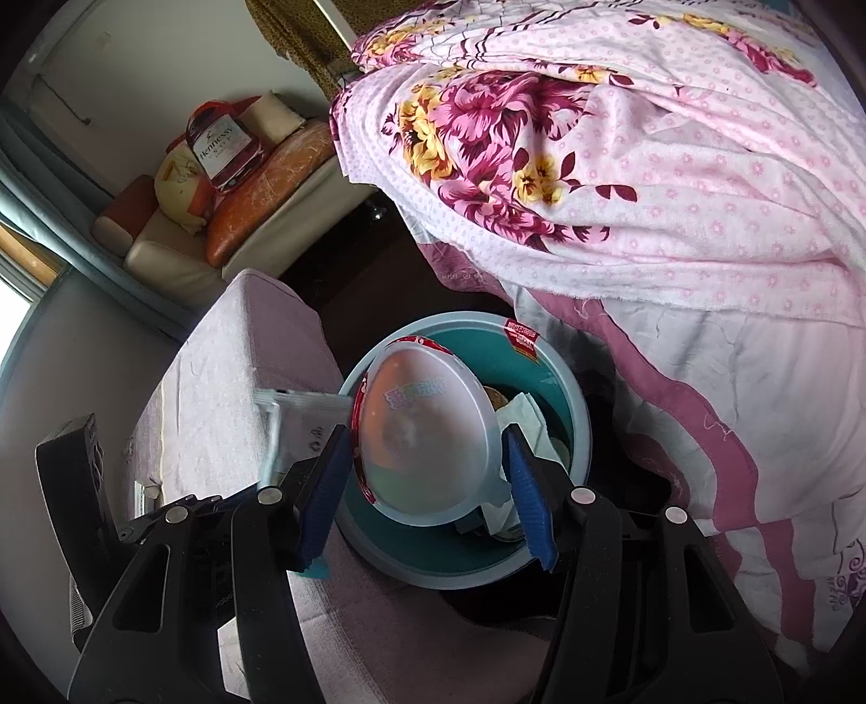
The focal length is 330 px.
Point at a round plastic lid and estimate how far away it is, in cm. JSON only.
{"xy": [428, 431], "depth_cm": 12.7}
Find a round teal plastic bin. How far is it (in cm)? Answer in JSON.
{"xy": [434, 558], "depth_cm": 25.4}
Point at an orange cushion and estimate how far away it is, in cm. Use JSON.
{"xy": [266, 189], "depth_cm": 94.9}
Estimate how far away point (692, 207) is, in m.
0.099
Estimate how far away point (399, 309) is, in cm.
102.4
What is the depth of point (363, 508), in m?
0.286
